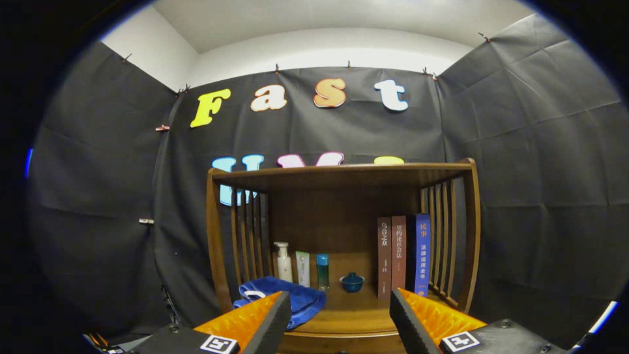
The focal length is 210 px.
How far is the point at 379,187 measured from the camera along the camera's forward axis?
67.1 centimetres

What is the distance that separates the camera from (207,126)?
4.292 feet

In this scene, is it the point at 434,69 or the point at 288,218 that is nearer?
the point at 288,218

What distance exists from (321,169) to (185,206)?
1114 millimetres

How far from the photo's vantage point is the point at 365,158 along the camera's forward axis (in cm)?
118.2

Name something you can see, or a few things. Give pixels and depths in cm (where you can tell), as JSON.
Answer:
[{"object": "brown wooden cabinet", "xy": [341, 326], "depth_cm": 35.0}, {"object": "small blue bowl", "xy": [352, 281], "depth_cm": 54.1}, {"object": "teal bottle", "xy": [323, 270], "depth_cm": 58.9}, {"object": "pump bottle", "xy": [283, 261], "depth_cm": 60.5}, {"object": "top shelf", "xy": [341, 175]}, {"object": "blue towel", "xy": [293, 294]}]

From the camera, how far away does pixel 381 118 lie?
1.27 m

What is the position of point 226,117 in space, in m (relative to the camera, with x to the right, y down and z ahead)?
(-0.608, -0.484, 1.332)

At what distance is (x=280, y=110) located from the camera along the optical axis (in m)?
1.34

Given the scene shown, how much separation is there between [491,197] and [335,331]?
955mm

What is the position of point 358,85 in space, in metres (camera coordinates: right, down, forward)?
(0.292, -0.772, 1.389)

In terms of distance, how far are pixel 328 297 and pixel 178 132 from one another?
1.50m

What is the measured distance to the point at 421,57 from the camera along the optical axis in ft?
4.92

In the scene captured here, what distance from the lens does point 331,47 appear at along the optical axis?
5.268ft

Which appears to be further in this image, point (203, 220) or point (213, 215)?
point (203, 220)

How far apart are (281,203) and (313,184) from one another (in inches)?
9.32

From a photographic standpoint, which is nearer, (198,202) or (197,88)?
(198,202)

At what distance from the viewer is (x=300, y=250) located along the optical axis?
70.7cm
